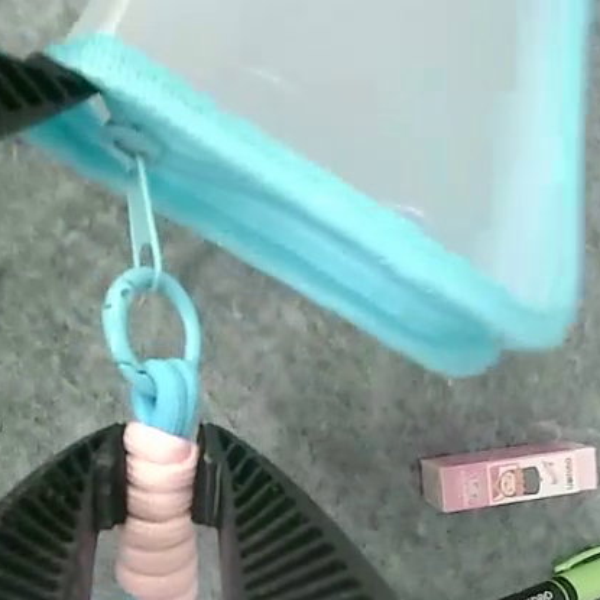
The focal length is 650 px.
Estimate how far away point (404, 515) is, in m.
0.240
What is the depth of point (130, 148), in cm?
13.7
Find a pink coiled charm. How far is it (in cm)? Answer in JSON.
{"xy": [159, 526], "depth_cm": 12.5}
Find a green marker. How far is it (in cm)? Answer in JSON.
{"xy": [547, 589], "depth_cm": 23.2}
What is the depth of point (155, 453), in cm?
12.4
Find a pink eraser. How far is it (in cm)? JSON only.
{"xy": [511, 477], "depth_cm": 22.9}
